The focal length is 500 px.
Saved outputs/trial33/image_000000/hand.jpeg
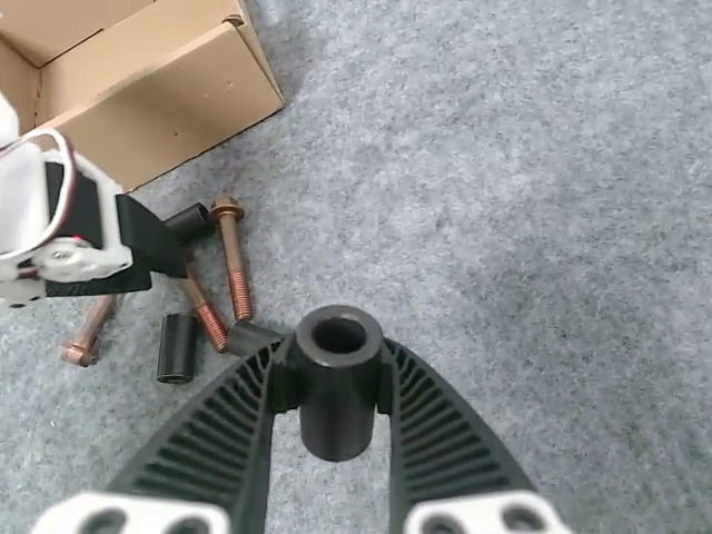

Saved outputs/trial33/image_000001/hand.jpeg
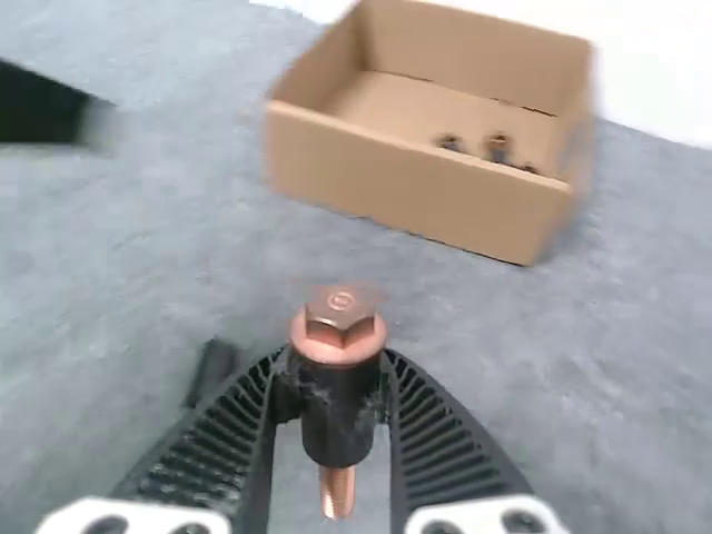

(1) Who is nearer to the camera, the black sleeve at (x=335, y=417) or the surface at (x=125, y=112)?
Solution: the black sleeve at (x=335, y=417)
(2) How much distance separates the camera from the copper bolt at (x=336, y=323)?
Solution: approx. 0.112 metres
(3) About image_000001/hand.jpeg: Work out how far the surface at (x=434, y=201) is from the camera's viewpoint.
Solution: approx. 0.304 metres
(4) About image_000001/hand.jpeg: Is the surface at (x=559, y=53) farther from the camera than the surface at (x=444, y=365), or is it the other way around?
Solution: the surface at (x=559, y=53)
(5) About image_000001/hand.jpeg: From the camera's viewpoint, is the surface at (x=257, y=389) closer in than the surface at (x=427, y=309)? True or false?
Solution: true
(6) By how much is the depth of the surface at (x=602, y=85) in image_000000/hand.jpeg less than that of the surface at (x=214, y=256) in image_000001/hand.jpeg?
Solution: 0.041 metres
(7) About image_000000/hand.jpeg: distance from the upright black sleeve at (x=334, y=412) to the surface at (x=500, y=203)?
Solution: approx. 0.170 metres
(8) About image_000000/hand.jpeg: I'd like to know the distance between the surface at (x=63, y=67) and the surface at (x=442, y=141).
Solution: approx. 0.328 metres
